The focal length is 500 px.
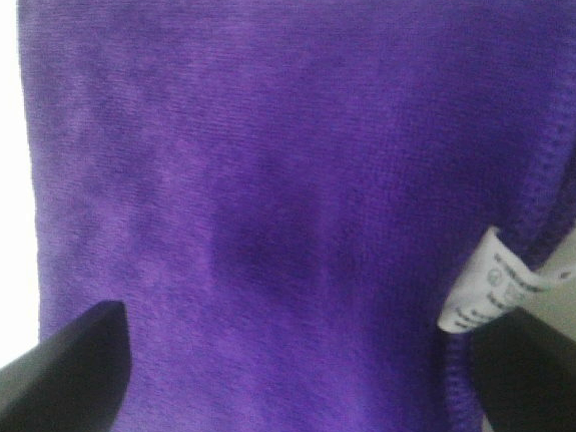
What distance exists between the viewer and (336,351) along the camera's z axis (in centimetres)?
13.0

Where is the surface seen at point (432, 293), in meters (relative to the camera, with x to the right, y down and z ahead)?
(0.033, 0.018, 0.114)

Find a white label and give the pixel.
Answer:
[489,283]

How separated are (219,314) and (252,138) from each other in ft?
0.172

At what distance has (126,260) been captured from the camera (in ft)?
0.522

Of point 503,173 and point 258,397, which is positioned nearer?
point 503,173

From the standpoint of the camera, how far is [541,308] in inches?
4.47

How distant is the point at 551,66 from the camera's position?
0.100 metres

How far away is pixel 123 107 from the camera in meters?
0.150

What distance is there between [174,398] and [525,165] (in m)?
0.122

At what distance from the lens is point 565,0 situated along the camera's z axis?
98mm

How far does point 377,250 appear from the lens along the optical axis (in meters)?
0.116

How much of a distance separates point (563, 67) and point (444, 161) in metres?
0.029

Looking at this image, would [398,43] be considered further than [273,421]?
No

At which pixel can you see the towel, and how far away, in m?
(279, 181), 0.131 m

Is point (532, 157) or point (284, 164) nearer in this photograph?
point (532, 157)

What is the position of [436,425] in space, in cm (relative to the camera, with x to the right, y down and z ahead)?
(3.5, 4.9, 11.9)

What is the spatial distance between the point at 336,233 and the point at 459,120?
0.128 ft

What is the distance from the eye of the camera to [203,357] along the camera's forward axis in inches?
6.01
